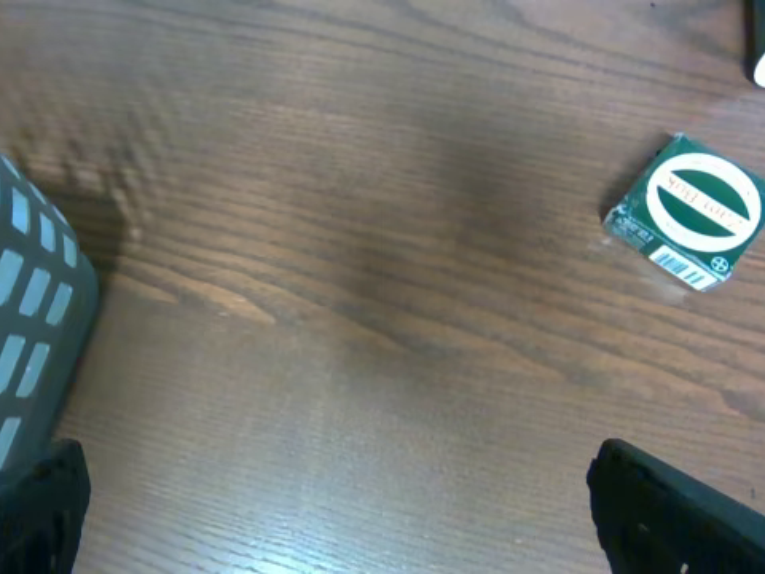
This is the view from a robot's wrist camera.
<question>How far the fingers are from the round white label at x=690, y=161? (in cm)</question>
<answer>Roughly 28.8 centimetres</answer>
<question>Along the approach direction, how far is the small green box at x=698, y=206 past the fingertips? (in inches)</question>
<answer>Roughly 7.6 inches</answer>
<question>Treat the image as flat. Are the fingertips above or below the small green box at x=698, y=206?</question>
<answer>Below</answer>
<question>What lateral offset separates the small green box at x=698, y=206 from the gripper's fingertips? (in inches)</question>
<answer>Right: 7.6 inches</answer>
